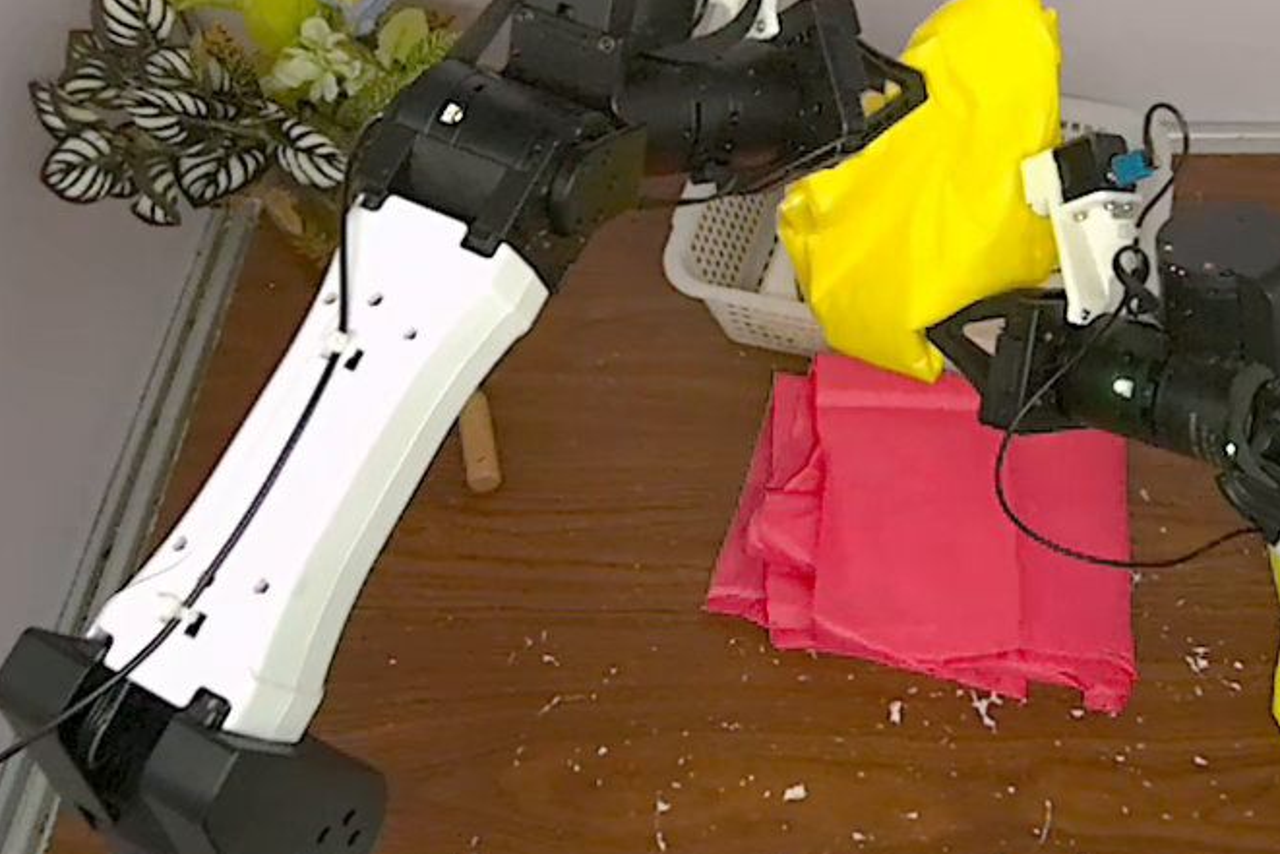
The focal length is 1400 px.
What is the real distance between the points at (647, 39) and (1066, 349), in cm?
25.7
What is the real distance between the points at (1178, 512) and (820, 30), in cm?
54.7
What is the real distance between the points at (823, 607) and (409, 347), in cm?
48.8
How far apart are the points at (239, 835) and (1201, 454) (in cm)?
41.2
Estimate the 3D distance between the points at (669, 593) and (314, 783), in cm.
45.2
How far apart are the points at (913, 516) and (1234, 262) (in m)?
0.431
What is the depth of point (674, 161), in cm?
58.7
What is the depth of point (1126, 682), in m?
0.907
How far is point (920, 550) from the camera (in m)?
0.938
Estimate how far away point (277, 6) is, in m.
0.990
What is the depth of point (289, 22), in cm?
98.5
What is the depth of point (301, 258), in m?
1.139
